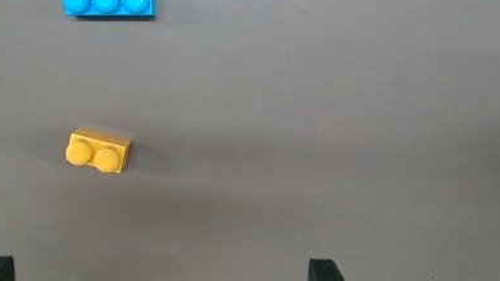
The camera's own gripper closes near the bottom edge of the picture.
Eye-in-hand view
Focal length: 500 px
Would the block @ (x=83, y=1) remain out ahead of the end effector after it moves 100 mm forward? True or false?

True

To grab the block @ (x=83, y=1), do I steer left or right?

left

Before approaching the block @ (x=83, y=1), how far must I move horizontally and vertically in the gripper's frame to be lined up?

107 mm left / 114 mm up

